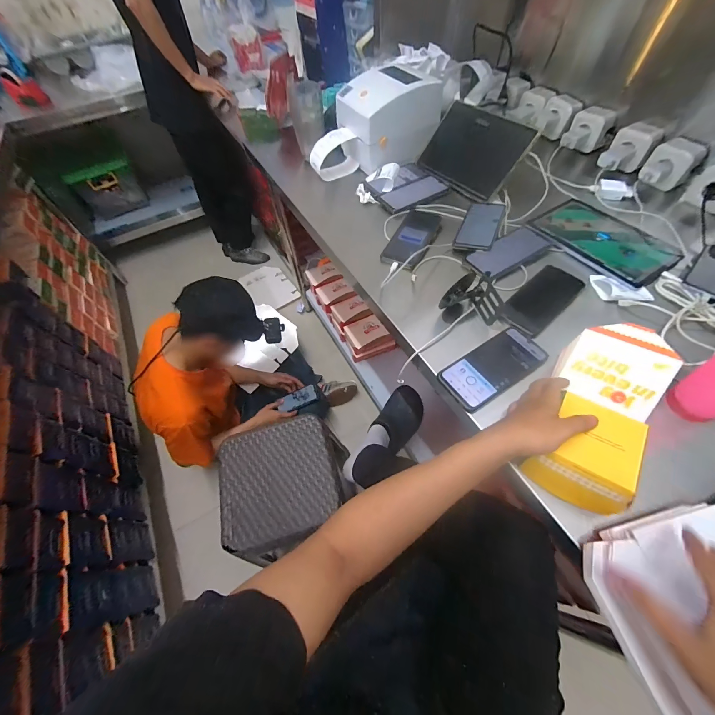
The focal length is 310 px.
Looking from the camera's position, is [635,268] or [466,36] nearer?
[635,268]

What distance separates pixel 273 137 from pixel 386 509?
1.27 metres

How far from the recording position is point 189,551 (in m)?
1.31

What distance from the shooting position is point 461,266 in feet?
2.15

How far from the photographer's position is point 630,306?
1.861 feet

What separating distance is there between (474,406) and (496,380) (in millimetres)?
58

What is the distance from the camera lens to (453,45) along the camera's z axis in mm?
1246

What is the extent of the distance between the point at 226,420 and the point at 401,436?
0.79m

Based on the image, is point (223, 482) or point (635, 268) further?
point (223, 482)

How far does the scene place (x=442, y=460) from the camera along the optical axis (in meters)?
0.36

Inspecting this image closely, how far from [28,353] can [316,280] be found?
1.07 m

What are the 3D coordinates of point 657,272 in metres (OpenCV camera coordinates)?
(0.584, -0.166, 0.600)

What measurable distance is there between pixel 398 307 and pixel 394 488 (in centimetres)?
40.0

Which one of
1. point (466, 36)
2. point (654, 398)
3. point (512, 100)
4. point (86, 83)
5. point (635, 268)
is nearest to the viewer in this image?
point (654, 398)

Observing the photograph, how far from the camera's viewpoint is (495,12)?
1.18 metres

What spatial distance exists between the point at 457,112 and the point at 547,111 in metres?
0.33

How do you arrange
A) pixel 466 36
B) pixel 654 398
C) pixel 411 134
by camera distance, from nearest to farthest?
1. pixel 654 398
2. pixel 411 134
3. pixel 466 36

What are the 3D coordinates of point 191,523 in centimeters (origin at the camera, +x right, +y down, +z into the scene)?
(-72.7, 72.9, 135.1)

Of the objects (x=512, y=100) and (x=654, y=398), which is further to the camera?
(x=512, y=100)

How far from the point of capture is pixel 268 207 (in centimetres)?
172.4

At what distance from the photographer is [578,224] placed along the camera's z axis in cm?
71.1

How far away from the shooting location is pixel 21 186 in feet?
4.53

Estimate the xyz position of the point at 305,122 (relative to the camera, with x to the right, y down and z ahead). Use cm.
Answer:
(-16.1, -72.5, 94.8)
